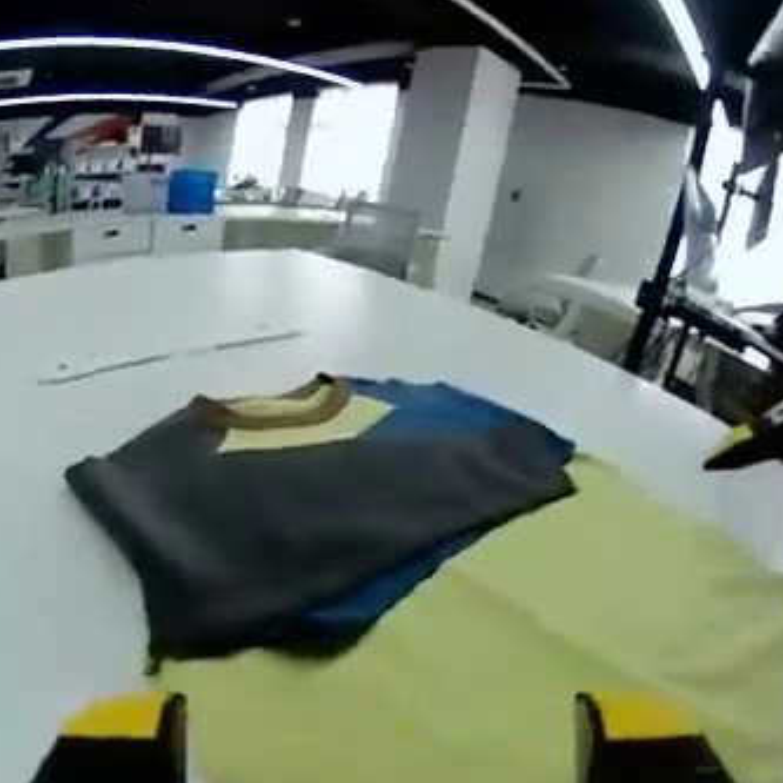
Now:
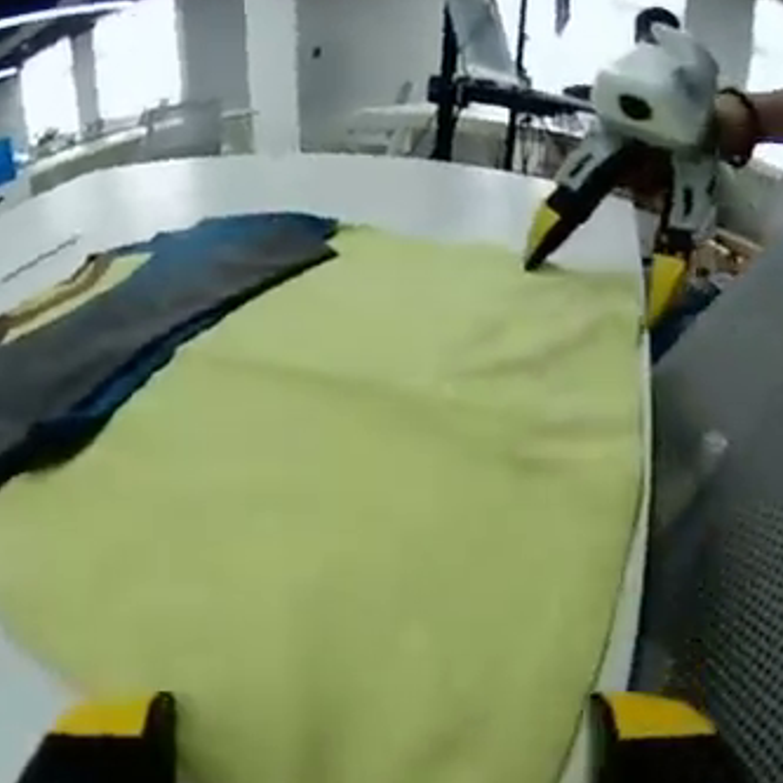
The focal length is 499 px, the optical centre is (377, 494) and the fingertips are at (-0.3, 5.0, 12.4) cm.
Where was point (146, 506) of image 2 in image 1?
[417, 755]
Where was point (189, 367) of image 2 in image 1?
[447, 587]
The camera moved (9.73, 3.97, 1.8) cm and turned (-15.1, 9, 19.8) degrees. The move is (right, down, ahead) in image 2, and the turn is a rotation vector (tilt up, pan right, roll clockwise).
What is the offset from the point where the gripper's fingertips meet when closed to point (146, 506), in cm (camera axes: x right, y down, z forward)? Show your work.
Match in image 1: (417, 755)
Lens distortion: too large to triangulate
Estimated depth ≈ 16.9 cm
Right of the camera ≈ -8.4 cm
Down from the camera ≈ 0.5 cm
Offset = (right, down, depth) - fingertips = (-8.4, 0.5, 16.9) - (-0.3, 5.0, 12.4) = (-8.1, -4.5, 4.5) cm
Between the fingers? no
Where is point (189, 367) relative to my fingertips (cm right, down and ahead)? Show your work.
Match in image 1: (447, 587)
Lens distortion: too large to triangulate
Estimated depth ≈ 23.1 cm
Right of the camera ≈ -9.4 cm
Down from the camera ≈ -6.3 cm
Offset = (right, down, depth) - fingertips = (-9.4, -6.3, 23.1) - (-0.3, 5.0, 12.4) = (-9.1, -11.3, 10.7) cm
Between the fingers? no
